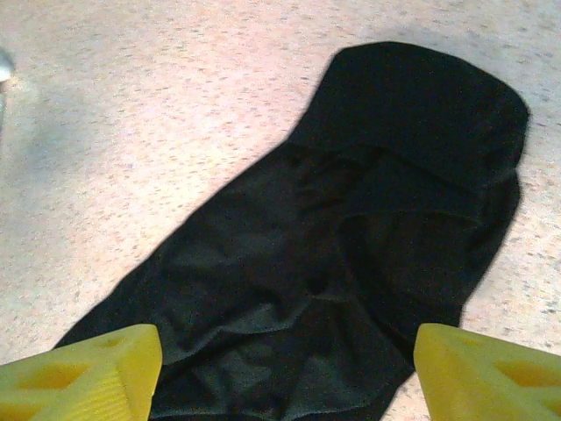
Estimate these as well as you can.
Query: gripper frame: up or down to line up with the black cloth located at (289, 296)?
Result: Down.
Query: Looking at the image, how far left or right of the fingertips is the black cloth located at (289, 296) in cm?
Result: Right: 0.4 cm.
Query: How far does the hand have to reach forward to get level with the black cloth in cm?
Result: Approximately 12.2 cm.
